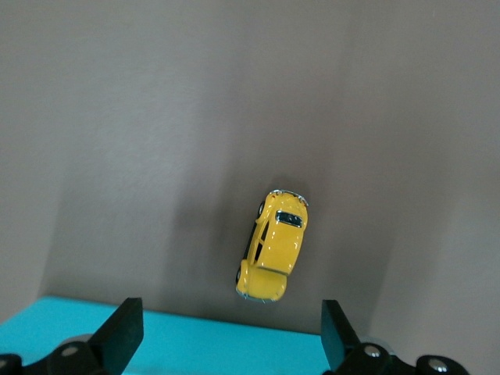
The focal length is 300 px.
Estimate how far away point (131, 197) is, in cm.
27.5
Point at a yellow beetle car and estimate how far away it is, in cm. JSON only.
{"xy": [275, 242], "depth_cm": 26.3}
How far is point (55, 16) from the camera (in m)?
0.249
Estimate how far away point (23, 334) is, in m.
0.206
